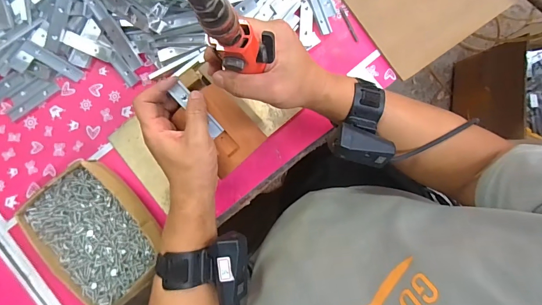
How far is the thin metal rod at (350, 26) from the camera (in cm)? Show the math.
Edge pixels: (340, 7), (358, 41)
Real size ≈ 5.8 cm
Size in the image = √((358 − 340)² + (41 − 7)²) = 38 px
Focal length ≈ 330 px
Distance = focal length × real size / size in the image = 330 × 5.8 / 38 = 50.4 cm
